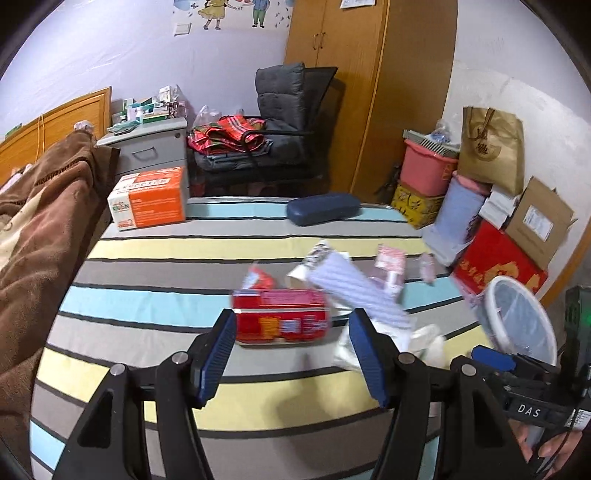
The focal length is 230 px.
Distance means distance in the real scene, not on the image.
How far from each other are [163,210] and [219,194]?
586mm

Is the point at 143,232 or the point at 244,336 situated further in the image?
the point at 143,232

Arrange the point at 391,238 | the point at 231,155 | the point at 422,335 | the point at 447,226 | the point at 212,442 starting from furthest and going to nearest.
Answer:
the point at 447,226 > the point at 231,155 > the point at 391,238 > the point at 422,335 > the point at 212,442

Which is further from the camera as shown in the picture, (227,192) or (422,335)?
(227,192)

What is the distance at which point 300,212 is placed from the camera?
35.3 cm

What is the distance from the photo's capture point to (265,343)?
0.185 metres

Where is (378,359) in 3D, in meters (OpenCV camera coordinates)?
(0.032, 0.039, 0.075)

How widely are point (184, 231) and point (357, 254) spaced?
262 millimetres

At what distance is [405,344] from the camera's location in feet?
0.530

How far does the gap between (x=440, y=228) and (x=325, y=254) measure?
0.882 m

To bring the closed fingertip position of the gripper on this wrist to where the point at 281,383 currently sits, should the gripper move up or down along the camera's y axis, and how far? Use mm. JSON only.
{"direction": "down", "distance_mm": 77}

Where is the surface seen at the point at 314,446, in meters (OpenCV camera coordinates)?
(0.018, 0.153, 0.132)

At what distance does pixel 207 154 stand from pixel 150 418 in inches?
30.05

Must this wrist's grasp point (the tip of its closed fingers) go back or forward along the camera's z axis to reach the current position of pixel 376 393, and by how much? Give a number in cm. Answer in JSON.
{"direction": "back", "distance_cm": 6.2}

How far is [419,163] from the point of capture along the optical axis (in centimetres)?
79.0

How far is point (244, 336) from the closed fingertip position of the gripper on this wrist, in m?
0.067

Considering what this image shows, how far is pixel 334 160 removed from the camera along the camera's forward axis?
2.999 feet

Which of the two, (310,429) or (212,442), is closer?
(212,442)

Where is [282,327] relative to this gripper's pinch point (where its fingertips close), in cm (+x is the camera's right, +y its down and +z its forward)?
(-0.7, 2.4, 4.8)

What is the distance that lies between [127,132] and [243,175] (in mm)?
545

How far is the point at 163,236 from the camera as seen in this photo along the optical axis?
0.302 meters

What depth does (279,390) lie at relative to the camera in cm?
17.0

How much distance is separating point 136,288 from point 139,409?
0.218 m

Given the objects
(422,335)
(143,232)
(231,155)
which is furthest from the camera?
(231,155)

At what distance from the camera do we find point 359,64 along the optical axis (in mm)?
608

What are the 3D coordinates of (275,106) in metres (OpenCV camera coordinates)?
(-0.066, -0.603, 0.782)

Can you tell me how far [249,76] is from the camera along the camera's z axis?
1.036m
